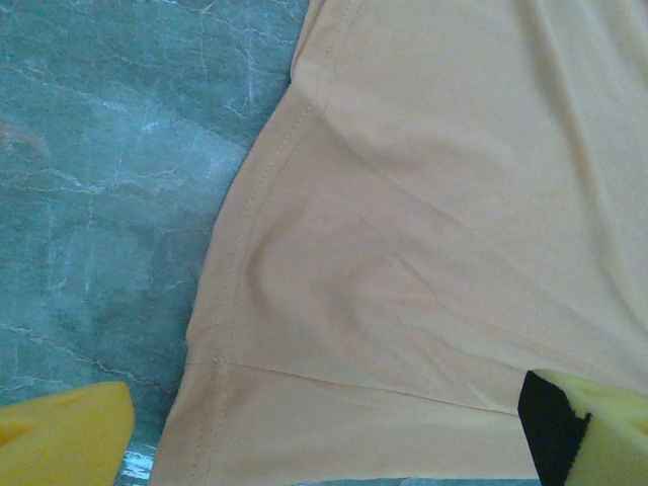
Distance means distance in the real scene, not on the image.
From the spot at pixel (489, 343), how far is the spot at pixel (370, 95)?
The spot at pixel (489, 343) and the spot at pixel (370, 95) sit about 5.4 inches from each other.
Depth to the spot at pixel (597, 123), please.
The z-distance from the camera to the spot at pixel (597, 123) is 8.9 inches.
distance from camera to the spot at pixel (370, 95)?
The z-distance from the camera to the spot at pixel (370, 95) is 7.2 inches.
